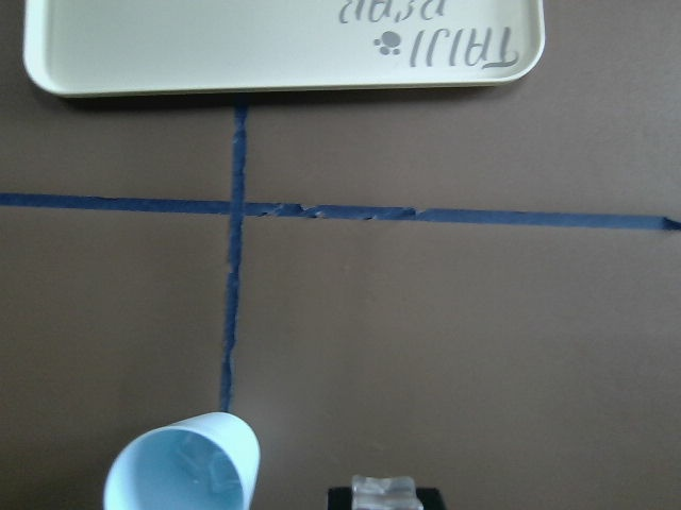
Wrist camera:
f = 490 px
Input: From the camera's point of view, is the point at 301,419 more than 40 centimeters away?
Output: No.
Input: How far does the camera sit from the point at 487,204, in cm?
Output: 35.1
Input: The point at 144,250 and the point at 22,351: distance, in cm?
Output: 11.4
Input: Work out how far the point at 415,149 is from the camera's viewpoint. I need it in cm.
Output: 35.7
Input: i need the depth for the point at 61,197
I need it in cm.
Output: 36.4
